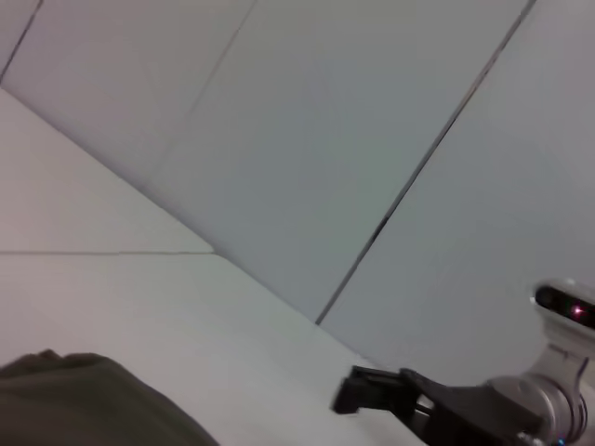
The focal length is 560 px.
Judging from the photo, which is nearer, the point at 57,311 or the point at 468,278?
the point at 57,311

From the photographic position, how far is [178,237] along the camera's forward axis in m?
0.83

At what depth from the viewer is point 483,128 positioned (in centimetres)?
76.8

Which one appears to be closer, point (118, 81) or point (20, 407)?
point (20, 407)

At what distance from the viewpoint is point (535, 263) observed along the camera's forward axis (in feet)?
2.47

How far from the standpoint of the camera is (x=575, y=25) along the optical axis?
737 mm

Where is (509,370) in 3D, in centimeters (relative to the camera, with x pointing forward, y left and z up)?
(76.9, -29.4, -19.5)

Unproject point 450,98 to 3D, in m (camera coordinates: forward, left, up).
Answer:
(0.780, -0.218, 0.175)

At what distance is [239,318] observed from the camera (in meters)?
0.68

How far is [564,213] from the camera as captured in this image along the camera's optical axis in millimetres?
742

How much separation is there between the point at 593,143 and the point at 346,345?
42.4 centimetres

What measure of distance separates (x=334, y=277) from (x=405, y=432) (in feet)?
0.83

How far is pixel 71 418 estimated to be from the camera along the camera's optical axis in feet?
1.12

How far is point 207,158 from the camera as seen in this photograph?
35.00 inches

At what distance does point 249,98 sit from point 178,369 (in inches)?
19.56

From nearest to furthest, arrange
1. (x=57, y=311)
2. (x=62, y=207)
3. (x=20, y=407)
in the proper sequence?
(x=20, y=407) < (x=57, y=311) < (x=62, y=207)

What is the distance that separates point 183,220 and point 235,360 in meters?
0.39

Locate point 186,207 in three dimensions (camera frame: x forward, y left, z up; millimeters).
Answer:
(903, 167, 29)

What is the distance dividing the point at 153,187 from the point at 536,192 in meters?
0.57

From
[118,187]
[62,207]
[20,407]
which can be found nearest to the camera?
[20,407]

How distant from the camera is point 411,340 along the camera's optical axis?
0.80m

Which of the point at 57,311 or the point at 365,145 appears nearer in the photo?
the point at 57,311

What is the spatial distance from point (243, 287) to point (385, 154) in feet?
0.91
